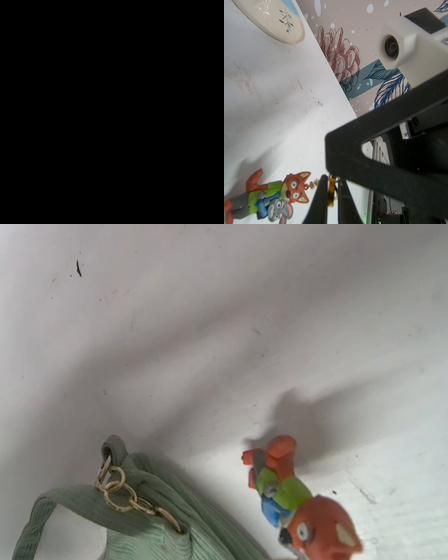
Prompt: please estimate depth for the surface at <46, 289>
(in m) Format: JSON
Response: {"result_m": 0.255}

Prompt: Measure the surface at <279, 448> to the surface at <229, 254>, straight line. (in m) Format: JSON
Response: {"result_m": 0.097}

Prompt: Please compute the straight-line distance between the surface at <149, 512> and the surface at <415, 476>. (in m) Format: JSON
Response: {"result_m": 0.136}

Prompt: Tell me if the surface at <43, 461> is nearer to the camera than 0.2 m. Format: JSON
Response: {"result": false}

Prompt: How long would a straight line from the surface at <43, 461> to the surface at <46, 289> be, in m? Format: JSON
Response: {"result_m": 0.147}

